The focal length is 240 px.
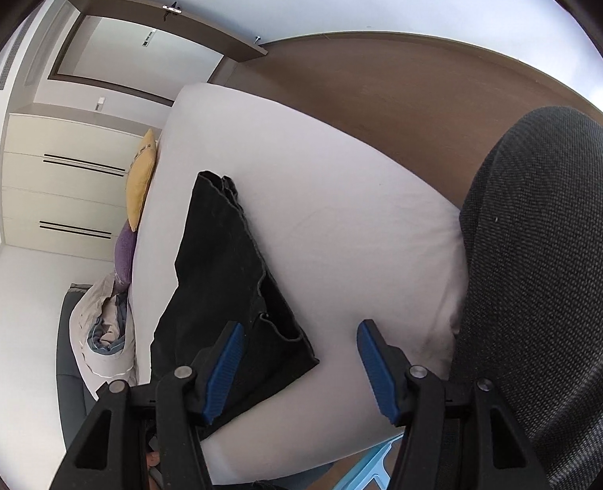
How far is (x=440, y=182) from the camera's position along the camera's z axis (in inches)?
27.02

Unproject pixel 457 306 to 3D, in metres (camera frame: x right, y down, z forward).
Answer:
(0.078, 0.029, 0.101)

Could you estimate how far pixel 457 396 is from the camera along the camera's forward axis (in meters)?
0.06

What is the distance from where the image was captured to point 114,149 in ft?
6.23

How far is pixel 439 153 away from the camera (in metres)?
0.70

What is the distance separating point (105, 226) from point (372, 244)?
3.20 metres

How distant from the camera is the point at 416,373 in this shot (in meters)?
0.07

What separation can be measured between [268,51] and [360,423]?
272.7 cm

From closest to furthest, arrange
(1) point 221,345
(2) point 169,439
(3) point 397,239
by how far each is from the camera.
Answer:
1. (2) point 169,439
2. (1) point 221,345
3. (3) point 397,239

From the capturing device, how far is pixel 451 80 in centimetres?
67.9

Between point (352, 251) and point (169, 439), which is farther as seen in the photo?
point (352, 251)

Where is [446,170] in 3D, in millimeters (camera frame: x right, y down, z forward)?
(474, -250, 678)

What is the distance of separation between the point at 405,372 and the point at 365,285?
0.217ft

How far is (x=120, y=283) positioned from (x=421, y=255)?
4.949 ft

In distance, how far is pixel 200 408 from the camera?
2.36 inches

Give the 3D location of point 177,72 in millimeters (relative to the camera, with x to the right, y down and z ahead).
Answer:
(-1724, -2477, 2504)

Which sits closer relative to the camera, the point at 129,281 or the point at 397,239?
the point at 397,239

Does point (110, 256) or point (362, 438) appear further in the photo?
point (110, 256)

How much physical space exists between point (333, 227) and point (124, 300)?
147.4 cm

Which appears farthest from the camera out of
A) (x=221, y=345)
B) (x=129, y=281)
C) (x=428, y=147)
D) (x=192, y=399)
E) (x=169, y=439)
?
(x=129, y=281)

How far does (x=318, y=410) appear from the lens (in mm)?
132

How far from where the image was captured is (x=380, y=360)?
8.6 cm

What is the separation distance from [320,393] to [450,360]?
3.27 inches
